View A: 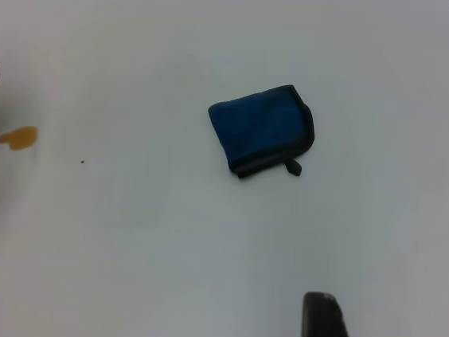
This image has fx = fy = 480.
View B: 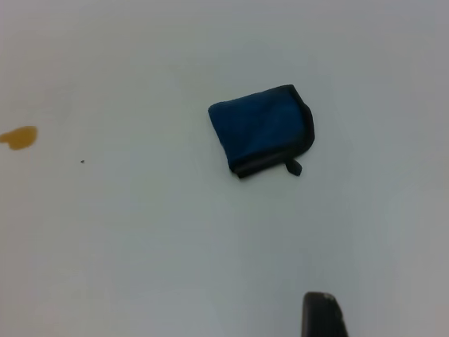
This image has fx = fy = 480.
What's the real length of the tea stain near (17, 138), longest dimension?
I make the tea stain near (17, 138) about 4.4 cm.

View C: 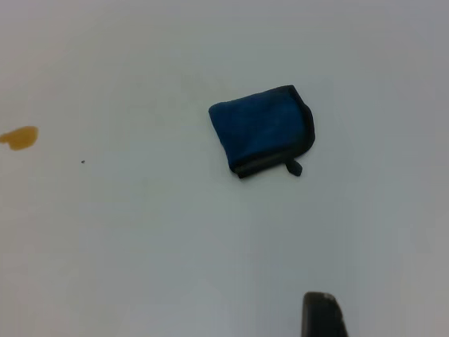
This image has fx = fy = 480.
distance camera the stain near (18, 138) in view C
Around 60.5 cm.

